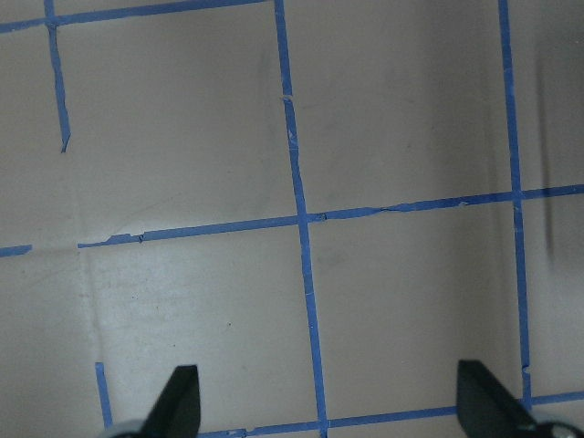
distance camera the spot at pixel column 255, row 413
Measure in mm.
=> I'd estimate 490 mm.
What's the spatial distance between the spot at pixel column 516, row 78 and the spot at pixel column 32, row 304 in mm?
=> My estimate is 589 mm.
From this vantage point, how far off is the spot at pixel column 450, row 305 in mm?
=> It's about 479 mm away.
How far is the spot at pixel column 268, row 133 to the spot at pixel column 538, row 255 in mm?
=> Best guess: 330 mm.
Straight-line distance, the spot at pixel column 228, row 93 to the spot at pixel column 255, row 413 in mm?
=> Roughly 362 mm.
